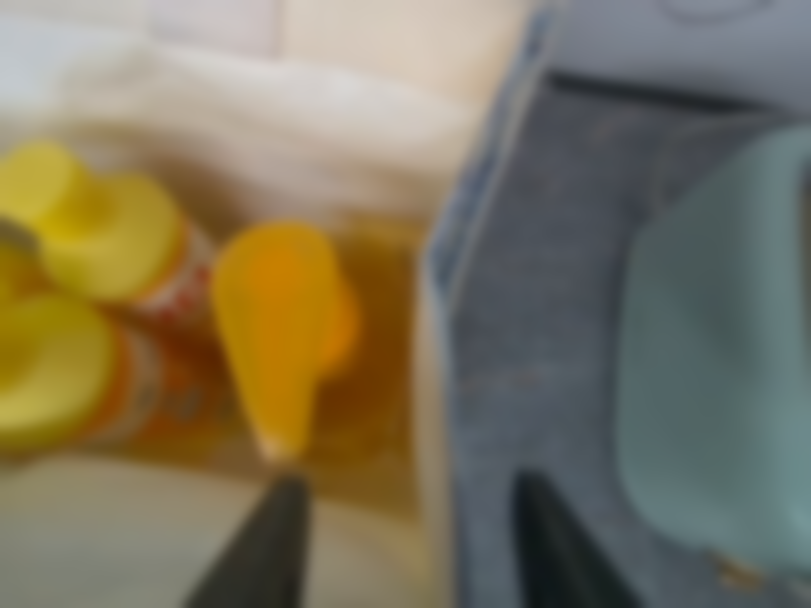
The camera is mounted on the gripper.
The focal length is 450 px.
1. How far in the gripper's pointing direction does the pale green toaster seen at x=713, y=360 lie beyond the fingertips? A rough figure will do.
roughly 5 inches
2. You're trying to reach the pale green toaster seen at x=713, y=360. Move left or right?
right
